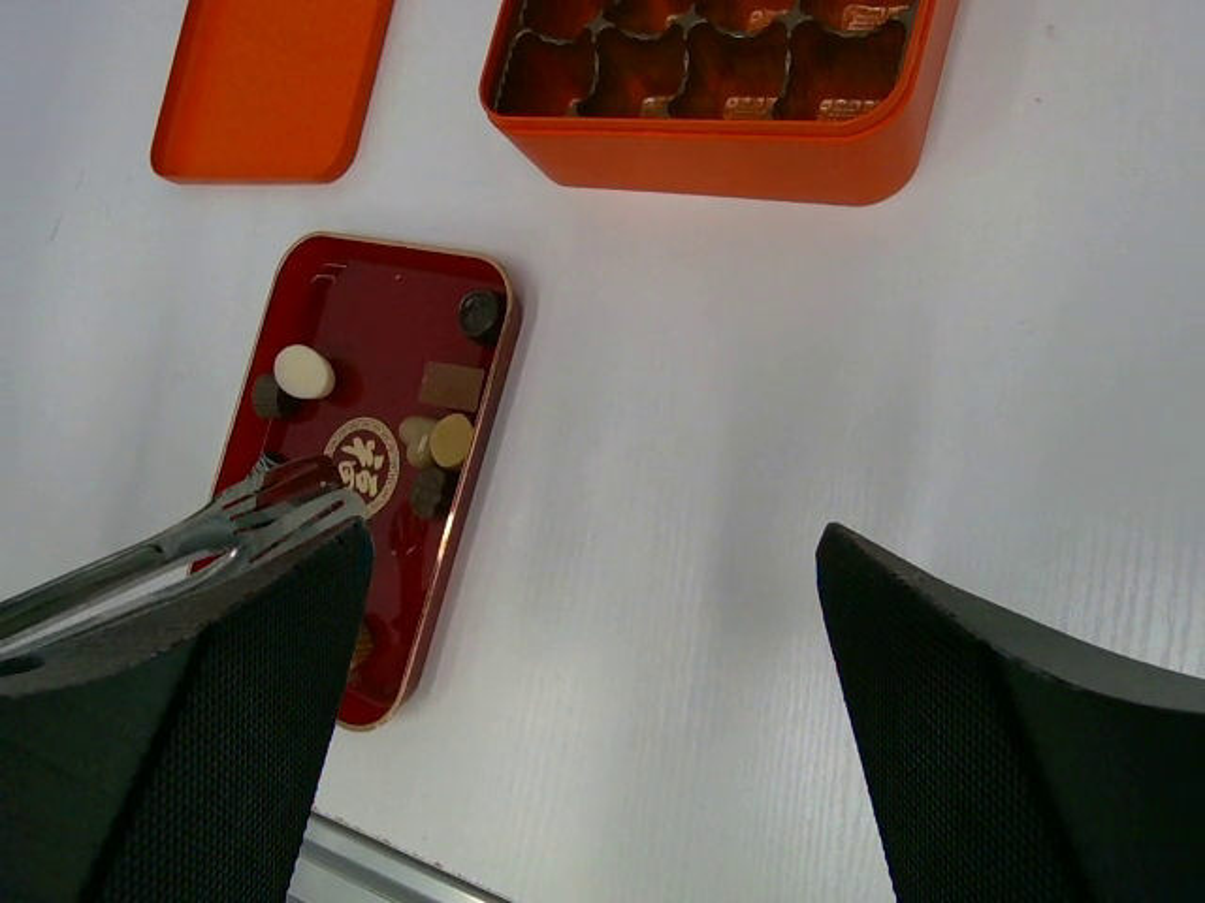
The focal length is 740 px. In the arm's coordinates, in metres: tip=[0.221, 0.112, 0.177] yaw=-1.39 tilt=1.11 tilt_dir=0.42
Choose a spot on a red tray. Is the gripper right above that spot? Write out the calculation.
Red tray: at (366, 301)
Going straight down, the gripper lands at: (778, 564)
Offset right in the picture ≈ -0.223 m
Offset up in the picture ≈ 0.147 m
Picture right, in the arm's axes = (cos(yaw), sin(yaw)) = (cos(-1.39), sin(-1.39)) = (0.180, -0.984)
Picture up, in the arm's axes = (-sin(yaw), cos(yaw)) = (0.984, 0.180)
Move = offset right · picture right + offset up · picture up = -0.223 · (0.180, -0.984) + 0.147 · (0.984, 0.180) = (0.105, 0.246) m
Target = tip + move = (0.221, 0.112) + (0.105, 0.246) = (0.326, 0.358) m
Length of the move = √(0.105² + 0.246²) = 0.267 m
Lined up (within 0.02 m)? 0.267 ≥ 0.02, so no
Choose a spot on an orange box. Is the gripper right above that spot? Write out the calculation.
Orange box: at (825, 132)
Going straight down, the gripper lands at: (778, 564)
Offset right in the picture ≈ 0.035 m
Offset up in the picture ≈ 0.148 m
Picture right, in the arm's axes = (cos(yaw), sin(yaw)) = (cos(-1.39), sin(-1.39)) = (0.180, -0.984)
Picture up, in the arm's axes = (-sin(yaw), cos(yaw)) = (0.984, 0.180)
Move = offset right · picture right + offset up · picture up = 0.035 · (0.180, -0.984) + 0.148 · (0.984, 0.180) = (0.152, -0.008) m
Target = tip + move = (0.221, 0.112) + (0.152, -0.008) = (0.373, 0.104) m
Length of the move = √(0.152² + (-0.008)²) = 0.152 m
Lined up (within 0.02 m)? 0.152 ≥ 0.02, so no
